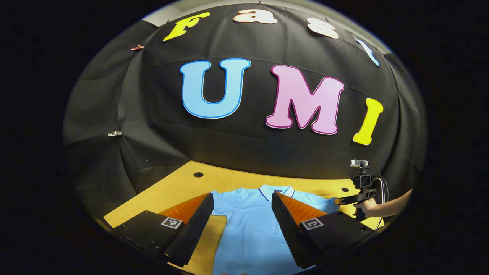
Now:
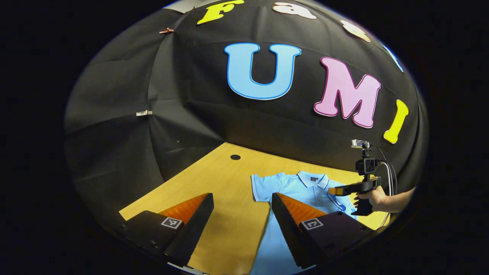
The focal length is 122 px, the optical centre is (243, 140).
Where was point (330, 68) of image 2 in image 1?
[281, 77]
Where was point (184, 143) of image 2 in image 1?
[153, 162]
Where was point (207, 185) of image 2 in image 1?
[171, 200]
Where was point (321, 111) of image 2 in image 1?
[273, 124]
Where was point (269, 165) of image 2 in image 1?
[230, 181]
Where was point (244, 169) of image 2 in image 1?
[205, 186]
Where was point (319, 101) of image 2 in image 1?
[270, 113]
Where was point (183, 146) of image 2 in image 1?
[152, 165]
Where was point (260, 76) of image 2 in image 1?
[211, 95]
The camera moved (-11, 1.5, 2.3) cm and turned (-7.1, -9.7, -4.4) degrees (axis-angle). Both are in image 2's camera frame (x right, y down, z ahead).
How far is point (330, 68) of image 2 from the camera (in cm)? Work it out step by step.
Same point in image 1: (281, 77)
Lens distortion: too large to triangulate
Depth: about 32.4 cm
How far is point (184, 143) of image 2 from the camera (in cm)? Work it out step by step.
Same point in image 1: (153, 162)
Lens distortion: too large to triangulate
Depth: about 69.1 cm
